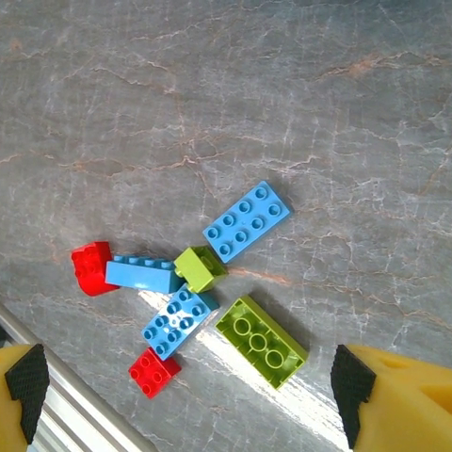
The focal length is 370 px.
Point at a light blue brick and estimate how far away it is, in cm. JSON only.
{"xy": [134, 272], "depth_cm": 30.8}
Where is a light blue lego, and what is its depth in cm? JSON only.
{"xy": [260, 211], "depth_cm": 27.5}
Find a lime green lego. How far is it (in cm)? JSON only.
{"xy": [268, 347], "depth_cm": 27.1}
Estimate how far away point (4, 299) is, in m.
0.421
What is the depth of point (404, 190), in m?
0.252
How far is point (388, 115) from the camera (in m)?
0.257
